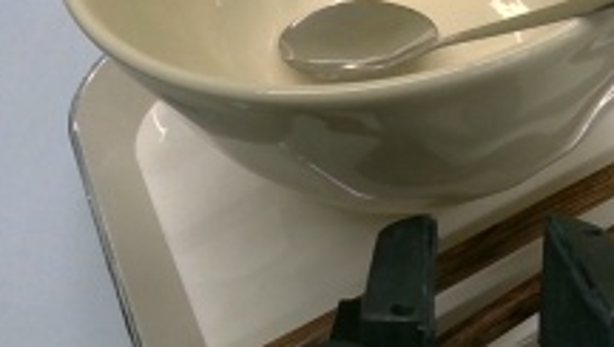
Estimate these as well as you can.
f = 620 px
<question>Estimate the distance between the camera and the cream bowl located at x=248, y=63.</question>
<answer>6.4 inches</answer>
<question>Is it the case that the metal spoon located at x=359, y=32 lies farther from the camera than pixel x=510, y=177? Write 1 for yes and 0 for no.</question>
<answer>1</answer>
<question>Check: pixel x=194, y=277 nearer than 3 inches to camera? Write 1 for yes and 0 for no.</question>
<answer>0</answer>
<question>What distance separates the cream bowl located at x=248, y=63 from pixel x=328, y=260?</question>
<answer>2.1 inches</answer>
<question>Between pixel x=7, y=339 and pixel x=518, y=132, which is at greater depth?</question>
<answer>pixel x=7, y=339</answer>
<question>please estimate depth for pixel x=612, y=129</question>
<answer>5.6 inches</answer>
